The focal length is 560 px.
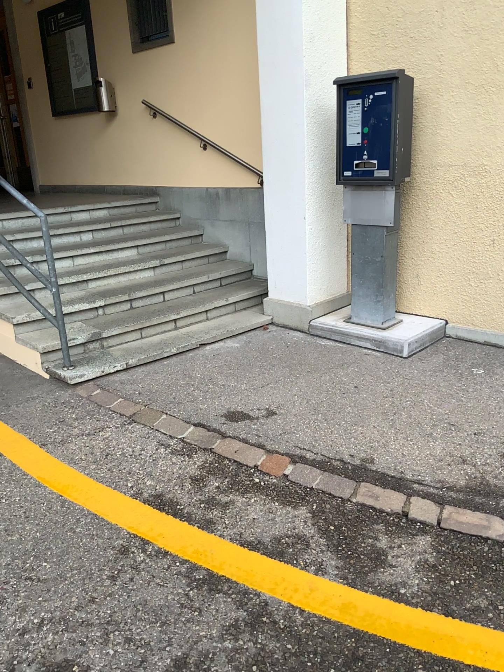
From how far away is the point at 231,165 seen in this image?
498 cm

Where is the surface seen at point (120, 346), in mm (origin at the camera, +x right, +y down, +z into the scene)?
(-914, 126, 3914)

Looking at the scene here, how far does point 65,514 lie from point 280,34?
3.29m

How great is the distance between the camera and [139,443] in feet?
9.53

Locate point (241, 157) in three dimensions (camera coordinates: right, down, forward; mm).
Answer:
(-82, -1495, 4871)

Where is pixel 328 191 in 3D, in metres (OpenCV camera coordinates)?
(0.60, -1.06, 4.30)

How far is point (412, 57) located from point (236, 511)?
3.13 meters

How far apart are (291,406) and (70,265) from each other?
96.4 inches

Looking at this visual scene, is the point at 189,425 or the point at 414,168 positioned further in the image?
the point at 414,168

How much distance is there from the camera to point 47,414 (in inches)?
127

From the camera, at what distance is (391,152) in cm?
352

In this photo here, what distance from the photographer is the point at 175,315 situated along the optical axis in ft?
14.3

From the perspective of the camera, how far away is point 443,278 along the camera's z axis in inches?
157

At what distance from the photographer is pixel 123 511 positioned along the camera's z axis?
7.77 feet

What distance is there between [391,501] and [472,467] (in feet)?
1.45

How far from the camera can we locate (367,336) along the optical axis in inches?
157

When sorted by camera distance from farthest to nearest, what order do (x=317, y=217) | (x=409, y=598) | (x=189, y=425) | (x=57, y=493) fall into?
(x=317, y=217), (x=189, y=425), (x=57, y=493), (x=409, y=598)

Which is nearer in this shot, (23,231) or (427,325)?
(427,325)

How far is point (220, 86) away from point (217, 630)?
174 inches

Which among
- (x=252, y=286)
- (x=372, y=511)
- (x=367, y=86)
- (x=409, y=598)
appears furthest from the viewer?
(x=252, y=286)

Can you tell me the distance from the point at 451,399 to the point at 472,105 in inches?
73.4

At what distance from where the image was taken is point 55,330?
3898 millimetres

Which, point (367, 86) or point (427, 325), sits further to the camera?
point (427, 325)
